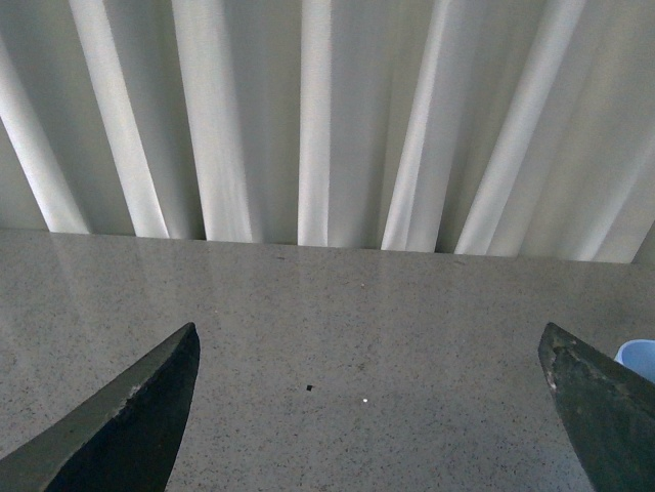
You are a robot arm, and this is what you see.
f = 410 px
Measured from the camera, the point at <579, 275> is 60.6 centimeters away.
From where the picture was taken, the point at <424, 341> is about 47.9 centimeters away.
When the point at <155, 217> and the point at <337, 65> are compared by distance to the camera, the closer is the point at <337, 65>.
Along the camera's viewing axis, the point at <250, 194> is 61.3 centimeters out.
Judging by eye, the point at <359, 65> is 50.6 centimeters from the camera.
The distance between the lens and the point at <598, 300> is 55.3 centimeters.
